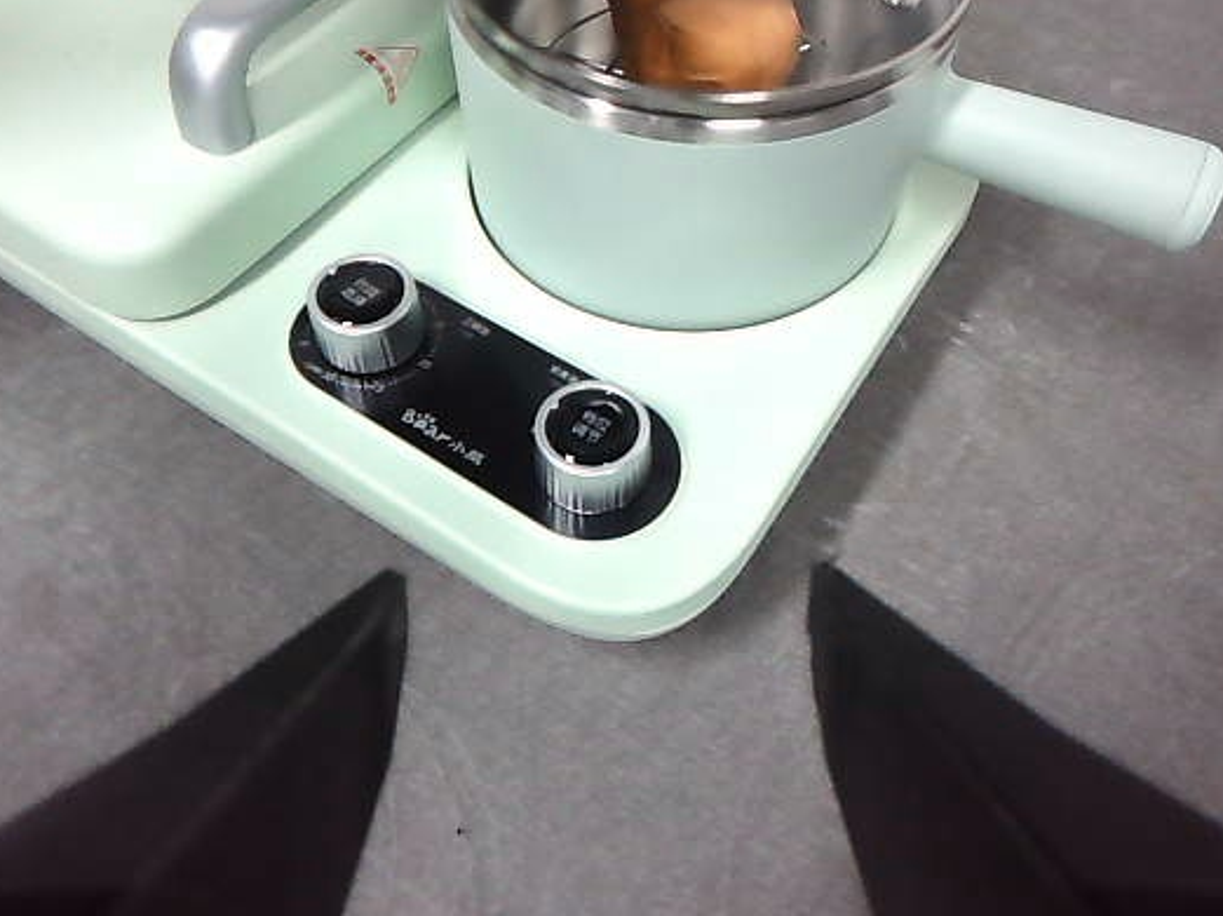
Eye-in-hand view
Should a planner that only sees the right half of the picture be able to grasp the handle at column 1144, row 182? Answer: Yes
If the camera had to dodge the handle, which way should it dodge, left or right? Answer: Left
